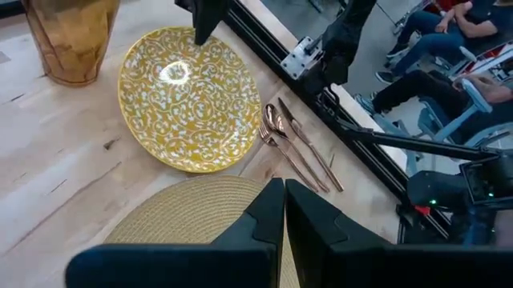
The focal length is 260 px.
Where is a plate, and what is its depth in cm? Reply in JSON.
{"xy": [187, 92], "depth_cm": 41.1}
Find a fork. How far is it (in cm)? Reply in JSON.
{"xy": [266, 136], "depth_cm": 48.3}
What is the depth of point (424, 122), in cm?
209.0
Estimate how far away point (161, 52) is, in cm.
39.3
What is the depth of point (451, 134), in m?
1.901
